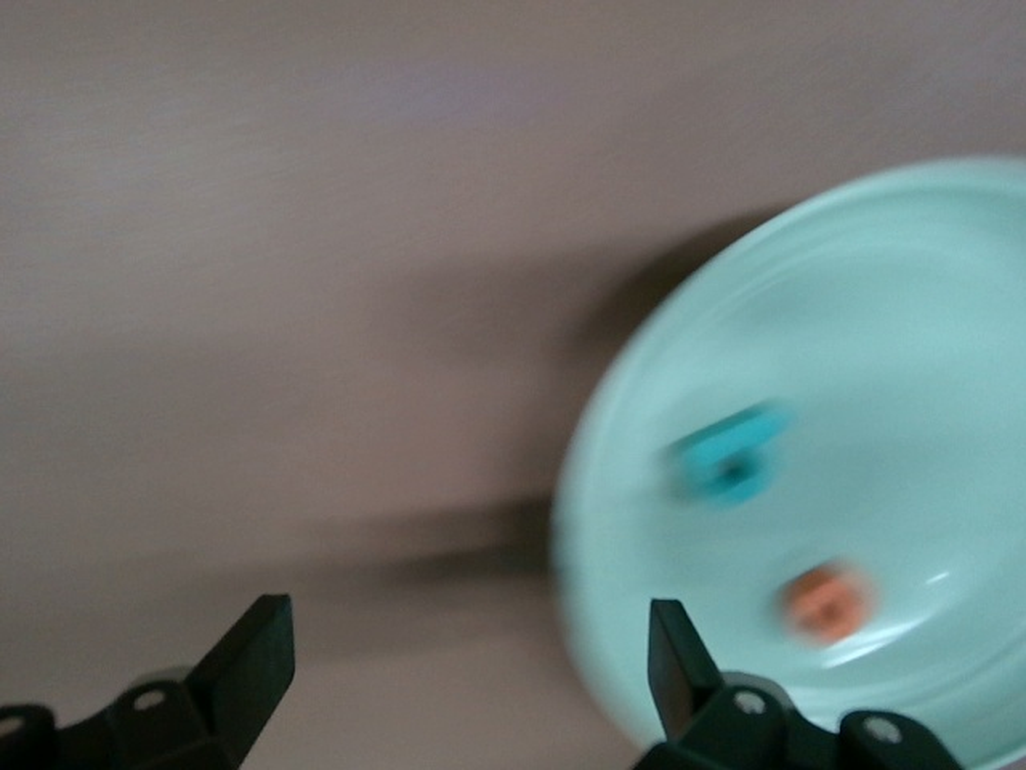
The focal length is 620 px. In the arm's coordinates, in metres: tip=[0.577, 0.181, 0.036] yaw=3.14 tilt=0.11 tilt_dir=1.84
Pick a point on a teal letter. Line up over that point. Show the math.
Teal letter: pixel (728, 454)
Where the gripper would land: (479, 543)
Error right in the picture ≈ 0.077 m
Error up in the picture ≈ 0.032 m
Picture right, in the arm's axes = (cos(yaw), sin(yaw)) = (cos(3.14), sin(3.14)) = (-1.000, 0.002)
Picture up, in the arm's axes = (-sin(yaw), cos(yaw)) = (-0.002, -1.000)
Move = error right × picture right + error up × picture up = 0.077 × (-1.000, 0.002) + 0.032 × (-0.002, -1.000) = (-0.077, -0.032) m
New position = tip + move = (0.577, 0.181) + (-0.077, -0.032) = (0.500, 0.149) m
Length of the move = √((-0.077)² + (-0.032)²) = 0.083 m
Lined up before the move (within 0.02 m)? 0.083 ≥ 0.02, so no
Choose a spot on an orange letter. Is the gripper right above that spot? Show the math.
Orange letter: pixel (826, 599)
Where the gripper would land: (479, 543)
Error right in the picture ≈ 0.115 m
Error up in the picture ≈ -0.020 m
Picture right, in the arm's axes = (cos(yaw), sin(yaw)) = (cos(3.14), sin(3.14)) = (-1.000, 0.002)
Picture up, in the arm's axes = (-sin(yaw), cos(yaw)) = (-0.002, -1.000)
Move = error right × picture right + error up × picture up = 0.115 × (-1.000, 0.002) + (-0.020) × (-0.002, -1.000) = (-0.115, 0.020) m
New position = tip + move = (0.577, 0.181) + (-0.115, 0.020) = (0.462, 0.201) m
Length of the move = √((-0.115)² + 0.020²) = 0.117 m
Lined up (within 0.02 m)? 0.117 ≥ 0.02, so no
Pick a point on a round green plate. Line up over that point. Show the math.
Round green plate: pixel (945, 289)
Where the gripper would land: (479, 543)
Error right in the picture ≈ 0.141 m
Error up in the picture ≈ 0.081 m
Picture right, in the arm's axes = (cos(yaw), sin(yaw)) = (cos(3.14), sin(3.14)) = (-1.000, 0.002)
Picture up, in the arm's axes = (-sin(yaw), cos(yaw)) = (-0.002, -1.000)
Move = error right × picture right + error up × picture up = 0.141 × (-1.000, 0.002) + 0.081 × (-0.002, -1.000) = (-0.141, -0.081) m
New position = tip + move = (0.577, 0.181) + (-0.141, -0.081) = (0.436, 0.100) m
Length of the move = √((-0.141)² + (-0.081)²) = 0.163 m
Lined up before the move (within 0.02 m)? 0.163 ≥ 0.02, so no
